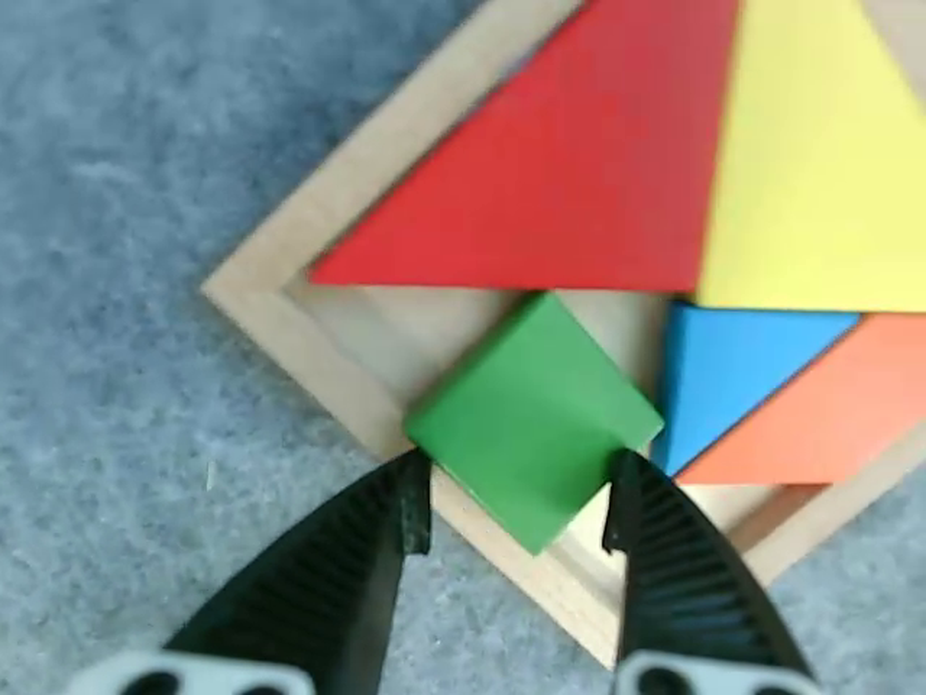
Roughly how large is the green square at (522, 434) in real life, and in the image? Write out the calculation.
Real size ≈ 3.5 cm
Edge pixels: (468, 489), (604, 353)
Size in the image = √((604 - 468)² + (489 - 353)²) = 192 px
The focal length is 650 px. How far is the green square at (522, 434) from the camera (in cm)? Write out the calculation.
Distance = focal length × real size / size in the image = 650 × 3.5 / 192 = 11.8 cm
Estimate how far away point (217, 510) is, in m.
0.129
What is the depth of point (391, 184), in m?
0.108
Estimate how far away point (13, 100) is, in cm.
10.7
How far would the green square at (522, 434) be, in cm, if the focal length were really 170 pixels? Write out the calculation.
Distance = focal length × real size / size in the image = 170 × 3.5 / 192 = 3.1 cm
